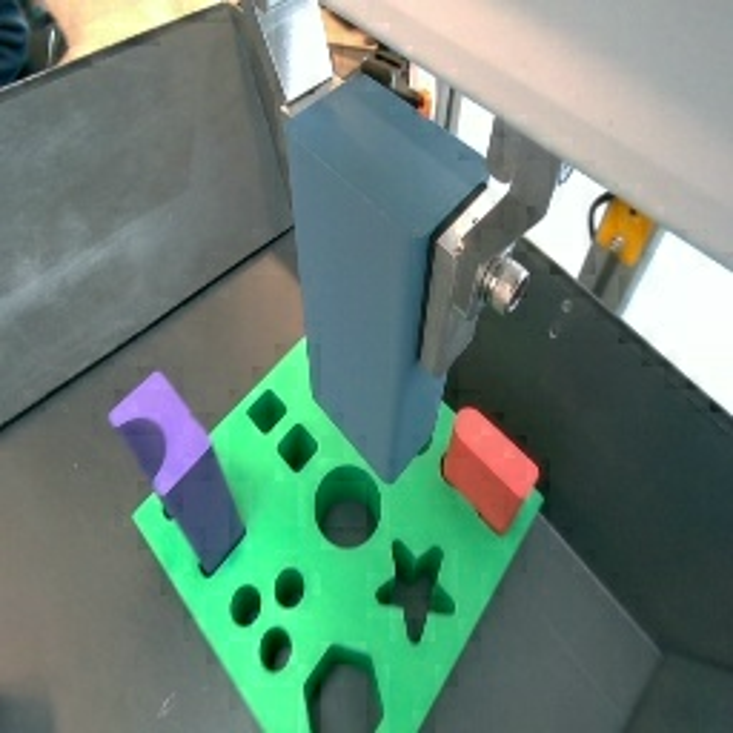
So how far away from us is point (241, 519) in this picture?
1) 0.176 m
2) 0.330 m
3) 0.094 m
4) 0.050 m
2
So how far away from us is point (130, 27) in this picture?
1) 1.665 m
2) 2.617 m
1
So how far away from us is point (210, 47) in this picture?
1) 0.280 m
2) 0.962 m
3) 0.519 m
3
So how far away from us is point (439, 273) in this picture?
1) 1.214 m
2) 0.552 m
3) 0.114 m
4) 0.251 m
3
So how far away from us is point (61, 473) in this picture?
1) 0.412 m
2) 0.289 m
1
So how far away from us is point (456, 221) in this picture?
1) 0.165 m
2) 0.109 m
2
